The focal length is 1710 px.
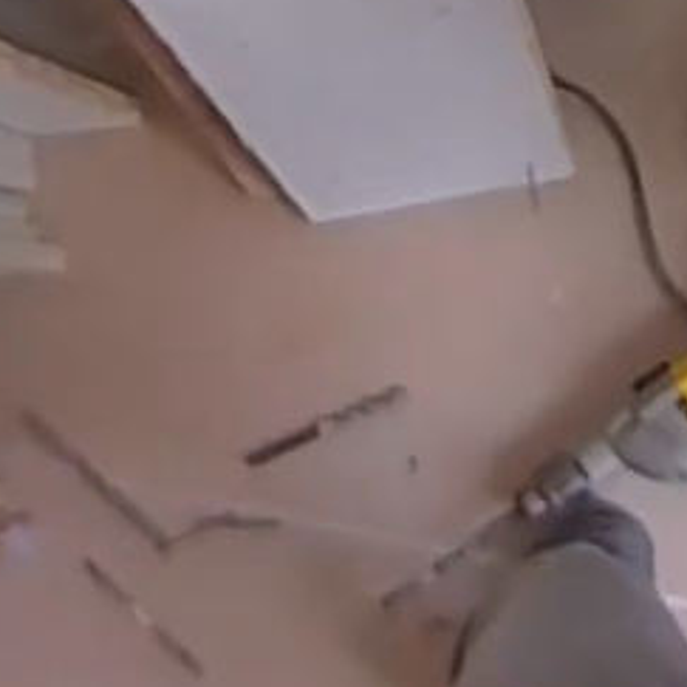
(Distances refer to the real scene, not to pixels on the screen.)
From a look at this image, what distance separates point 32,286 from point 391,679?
17.49 inches

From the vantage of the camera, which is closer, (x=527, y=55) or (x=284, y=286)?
(x=527, y=55)

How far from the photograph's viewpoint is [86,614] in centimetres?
147.1

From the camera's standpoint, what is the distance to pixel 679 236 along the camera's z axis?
1.325 metres

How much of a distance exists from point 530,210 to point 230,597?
41.6 cm

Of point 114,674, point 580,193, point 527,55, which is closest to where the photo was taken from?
point 527,55

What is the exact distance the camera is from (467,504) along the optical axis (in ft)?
4.565

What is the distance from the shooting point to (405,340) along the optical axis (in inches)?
54.55

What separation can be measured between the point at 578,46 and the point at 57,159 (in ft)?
1.420

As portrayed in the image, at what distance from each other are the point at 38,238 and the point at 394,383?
32.0cm

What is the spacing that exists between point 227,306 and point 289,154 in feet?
0.695

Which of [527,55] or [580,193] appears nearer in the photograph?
[527,55]

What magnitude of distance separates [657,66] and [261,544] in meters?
0.508

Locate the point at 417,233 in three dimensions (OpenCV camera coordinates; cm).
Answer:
(5.9, -8.8, 136.4)

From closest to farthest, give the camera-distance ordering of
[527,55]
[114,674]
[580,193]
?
[527,55] → [580,193] → [114,674]

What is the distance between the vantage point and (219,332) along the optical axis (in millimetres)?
1405

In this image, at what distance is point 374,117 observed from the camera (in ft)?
3.858

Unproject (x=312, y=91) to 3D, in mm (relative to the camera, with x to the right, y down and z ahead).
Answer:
(-20, -166, 1125)

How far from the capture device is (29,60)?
3.828 feet

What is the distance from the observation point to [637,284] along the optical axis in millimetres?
1334

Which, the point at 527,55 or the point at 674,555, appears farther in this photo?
the point at 674,555

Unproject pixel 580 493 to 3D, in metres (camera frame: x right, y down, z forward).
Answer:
(0.183, 0.115, 1.319)

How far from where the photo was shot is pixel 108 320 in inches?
56.06
